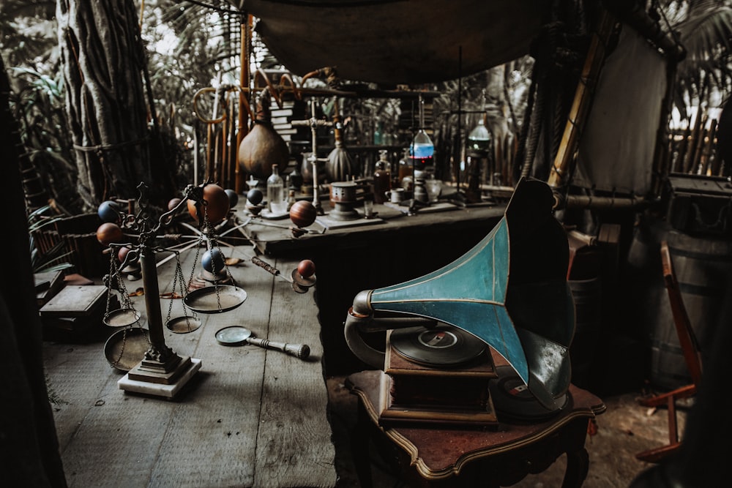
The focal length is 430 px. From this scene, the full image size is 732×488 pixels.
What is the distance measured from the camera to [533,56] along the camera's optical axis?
310cm

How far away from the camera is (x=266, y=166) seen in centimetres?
308

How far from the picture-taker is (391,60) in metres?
3.89

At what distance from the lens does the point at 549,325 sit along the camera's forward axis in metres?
1.55

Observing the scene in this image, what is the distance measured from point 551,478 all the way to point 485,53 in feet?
11.1

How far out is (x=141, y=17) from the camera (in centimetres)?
337

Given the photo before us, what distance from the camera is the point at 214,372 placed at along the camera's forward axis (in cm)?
150

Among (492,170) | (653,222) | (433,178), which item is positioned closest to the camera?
(653,222)

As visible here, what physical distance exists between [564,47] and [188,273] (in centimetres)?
272

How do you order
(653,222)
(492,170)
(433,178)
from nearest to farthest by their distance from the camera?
1. (653,222)
2. (433,178)
3. (492,170)

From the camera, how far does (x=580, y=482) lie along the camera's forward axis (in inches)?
70.9

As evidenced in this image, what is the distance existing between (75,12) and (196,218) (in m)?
1.91

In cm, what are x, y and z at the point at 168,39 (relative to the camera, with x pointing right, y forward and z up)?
(-316, 684, 327)

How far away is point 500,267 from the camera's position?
130cm

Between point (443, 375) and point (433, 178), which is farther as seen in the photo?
point (433, 178)

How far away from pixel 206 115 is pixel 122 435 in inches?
244

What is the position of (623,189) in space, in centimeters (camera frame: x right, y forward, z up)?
(195, 325, 42)

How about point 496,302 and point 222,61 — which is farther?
point 222,61

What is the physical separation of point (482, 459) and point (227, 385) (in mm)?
887

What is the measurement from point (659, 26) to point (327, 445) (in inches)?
140

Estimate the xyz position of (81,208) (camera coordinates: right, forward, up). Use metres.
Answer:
(-2.49, 3.74, 0.31)

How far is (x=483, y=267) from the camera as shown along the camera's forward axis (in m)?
1.38

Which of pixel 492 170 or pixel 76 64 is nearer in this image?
pixel 76 64
